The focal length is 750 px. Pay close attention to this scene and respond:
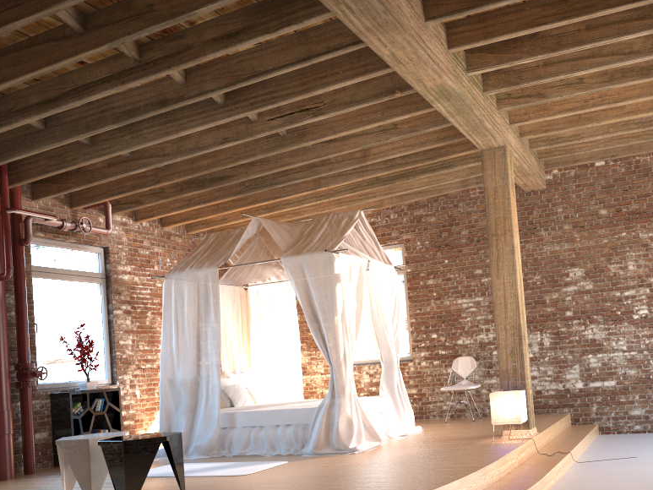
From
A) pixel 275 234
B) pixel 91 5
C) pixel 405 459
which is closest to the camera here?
pixel 91 5

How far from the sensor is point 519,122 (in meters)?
8.29

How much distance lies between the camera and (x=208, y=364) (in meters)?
8.35

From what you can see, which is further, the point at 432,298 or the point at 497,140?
the point at 432,298

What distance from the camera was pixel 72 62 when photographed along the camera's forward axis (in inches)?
225

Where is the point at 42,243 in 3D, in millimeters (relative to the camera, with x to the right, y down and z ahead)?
(-3359, -1, 9044)

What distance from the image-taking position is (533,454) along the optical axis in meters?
7.37

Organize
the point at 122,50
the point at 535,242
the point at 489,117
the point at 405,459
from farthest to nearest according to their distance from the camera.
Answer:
the point at 535,242 → the point at 489,117 → the point at 405,459 → the point at 122,50

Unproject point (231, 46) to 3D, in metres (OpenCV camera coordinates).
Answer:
(-0.71, -1.45, 5.75)

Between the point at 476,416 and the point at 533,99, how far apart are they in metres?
4.84

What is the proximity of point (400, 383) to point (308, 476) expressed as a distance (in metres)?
3.21

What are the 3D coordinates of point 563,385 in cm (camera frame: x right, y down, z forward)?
(327, 193, 1000)

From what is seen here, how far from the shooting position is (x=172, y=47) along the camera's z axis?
5.98 meters

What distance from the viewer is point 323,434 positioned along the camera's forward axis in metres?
7.52

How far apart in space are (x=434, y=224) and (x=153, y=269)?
13.5ft

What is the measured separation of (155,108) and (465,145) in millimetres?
3966

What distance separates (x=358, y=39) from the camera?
595 centimetres

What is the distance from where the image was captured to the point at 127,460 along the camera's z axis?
5.27m

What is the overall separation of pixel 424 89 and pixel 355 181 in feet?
11.6

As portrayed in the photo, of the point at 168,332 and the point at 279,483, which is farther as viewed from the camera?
the point at 168,332

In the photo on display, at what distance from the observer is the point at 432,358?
1086 cm

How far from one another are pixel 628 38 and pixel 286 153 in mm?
3981

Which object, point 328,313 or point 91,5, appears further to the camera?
point 328,313
